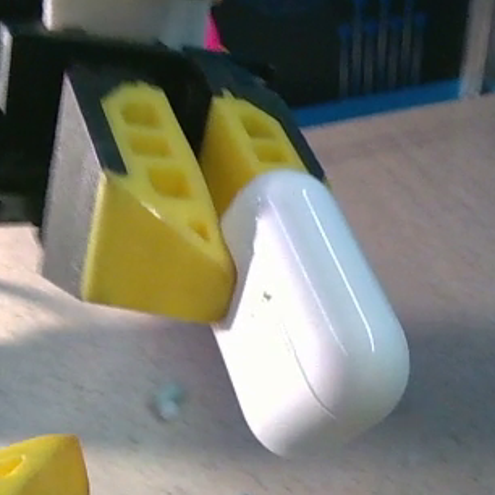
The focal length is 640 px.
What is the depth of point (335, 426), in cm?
12.3
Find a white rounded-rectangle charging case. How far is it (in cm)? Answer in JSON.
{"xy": [311, 335], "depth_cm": 12.0}
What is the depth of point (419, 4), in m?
0.84
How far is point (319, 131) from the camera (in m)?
0.78
